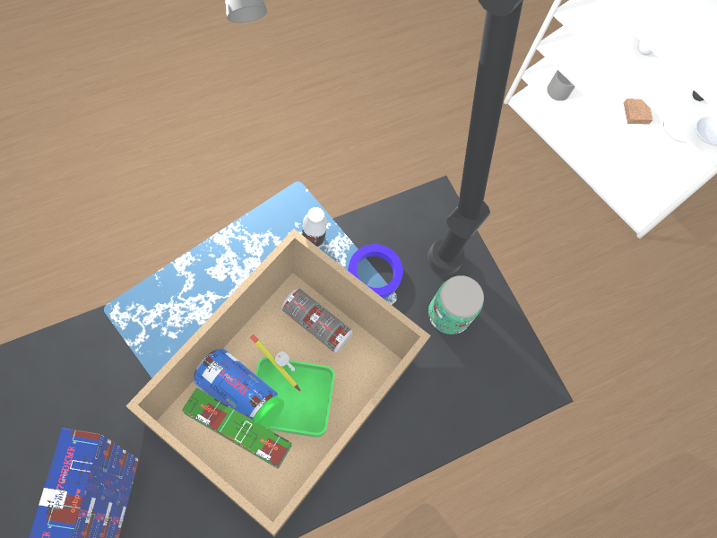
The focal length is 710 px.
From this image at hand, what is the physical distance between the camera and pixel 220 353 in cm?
123.4

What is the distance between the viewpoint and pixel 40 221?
2.10 m

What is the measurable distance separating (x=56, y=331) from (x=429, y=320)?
697mm

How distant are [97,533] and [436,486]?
1.10 m

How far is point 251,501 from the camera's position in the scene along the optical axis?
1.22 m

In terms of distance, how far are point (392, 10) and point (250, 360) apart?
5.437 ft

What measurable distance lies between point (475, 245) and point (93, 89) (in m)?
1.46

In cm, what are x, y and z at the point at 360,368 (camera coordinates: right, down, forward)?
(0.4, 18.5, 133.1)

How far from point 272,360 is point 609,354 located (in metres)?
1.25

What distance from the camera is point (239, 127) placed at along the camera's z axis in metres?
2.28

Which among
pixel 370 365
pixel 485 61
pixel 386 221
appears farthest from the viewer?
pixel 386 221

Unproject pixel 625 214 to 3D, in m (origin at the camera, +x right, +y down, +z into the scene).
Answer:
(0.864, -0.176, 2.305)

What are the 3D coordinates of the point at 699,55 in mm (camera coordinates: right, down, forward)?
(879, -551, 1831)

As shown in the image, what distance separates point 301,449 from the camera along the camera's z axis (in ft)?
4.15

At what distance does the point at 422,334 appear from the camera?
1191 millimetres

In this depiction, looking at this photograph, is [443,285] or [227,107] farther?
[227,107]

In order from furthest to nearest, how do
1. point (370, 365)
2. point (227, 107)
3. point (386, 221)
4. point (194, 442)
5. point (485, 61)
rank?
point (227, 107), point (386, 221), point (370, 365), point (194, 442), point (485, 61)

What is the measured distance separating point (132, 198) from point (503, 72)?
1.51 meters

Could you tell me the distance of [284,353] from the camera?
1.28 meters

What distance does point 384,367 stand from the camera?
1.34 metres

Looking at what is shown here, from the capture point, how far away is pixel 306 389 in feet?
4.27

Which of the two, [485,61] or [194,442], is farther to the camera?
[194,442]

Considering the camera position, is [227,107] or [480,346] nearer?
[480,346]
